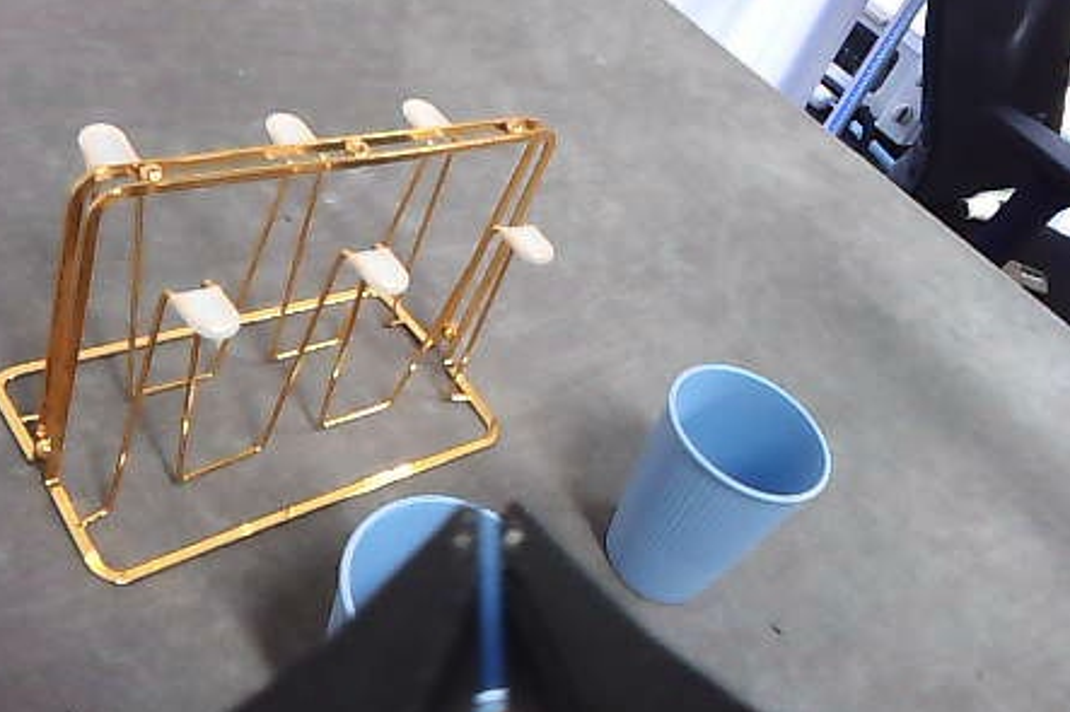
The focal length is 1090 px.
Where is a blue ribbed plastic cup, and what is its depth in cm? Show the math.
Position in the image: (737, 452)
Edge pixels: (607, 554), (792, 397)
Span in pixels = √((792 − 607)² + (554 − 397)²) = 243 px
Real span ≈ 12.3 cm
Depth = focal length × real span / span in pixels = 1090 × 12.3 / 243 = 55.2 cm
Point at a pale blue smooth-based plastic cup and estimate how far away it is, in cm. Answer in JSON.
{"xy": [404, 524], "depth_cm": 41.2}
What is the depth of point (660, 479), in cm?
51.8
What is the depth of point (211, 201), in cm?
66.9
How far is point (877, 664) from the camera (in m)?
0.58
